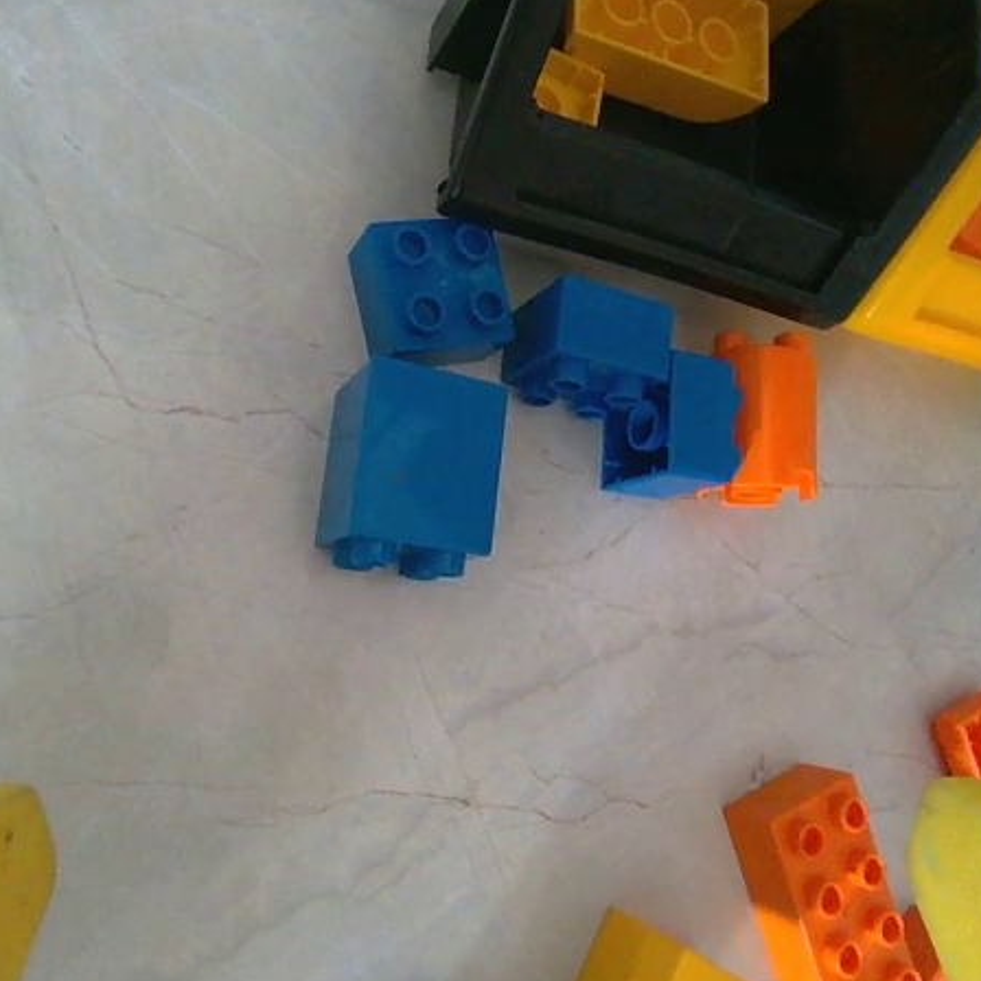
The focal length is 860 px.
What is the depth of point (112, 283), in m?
0.191
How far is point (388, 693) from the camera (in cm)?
20.4
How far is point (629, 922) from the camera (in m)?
0.211
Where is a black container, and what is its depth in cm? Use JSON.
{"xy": [703, 204], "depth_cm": 20.5}
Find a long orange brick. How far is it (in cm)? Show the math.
Location: (835, 883)
Edges: (761, 934), (888, 880)
Apparent span = √((888 − 761)² + (934 − 880)²) = 138 px
True span ≈ 3.7 cm
Distance from the camera = focal length × true span ÷ apparent span = 860 × 3.7 ÷ 138 = 23.1 cm
